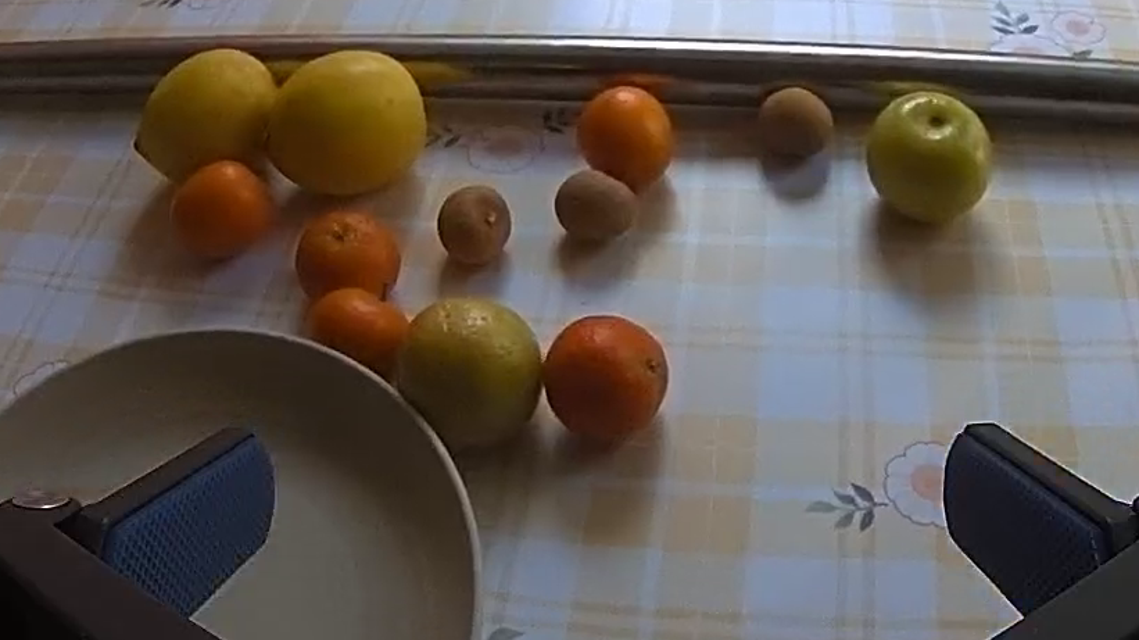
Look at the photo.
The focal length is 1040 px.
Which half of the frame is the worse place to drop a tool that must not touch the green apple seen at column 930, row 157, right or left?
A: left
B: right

B

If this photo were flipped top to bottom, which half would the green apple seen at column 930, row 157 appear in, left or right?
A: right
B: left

A

